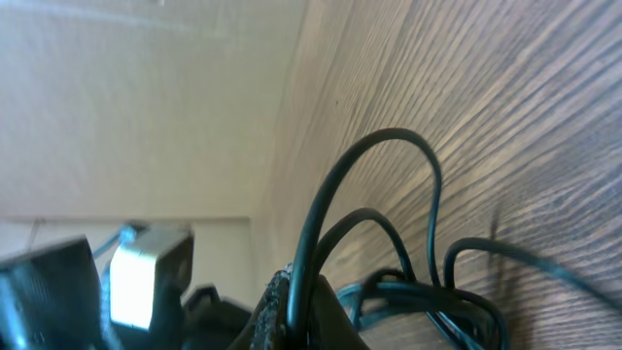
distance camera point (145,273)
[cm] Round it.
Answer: About 16 centimetres from the camera.
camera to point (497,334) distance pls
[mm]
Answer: Point (497,334) sits about 173 millimetres away.
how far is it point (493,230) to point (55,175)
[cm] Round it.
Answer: Approximately 94 centimetres.
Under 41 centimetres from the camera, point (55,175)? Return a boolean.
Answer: false
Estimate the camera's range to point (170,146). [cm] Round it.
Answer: It's about 74 centimetres away.
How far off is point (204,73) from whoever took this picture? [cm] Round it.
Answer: Maybe 59 centimetres.
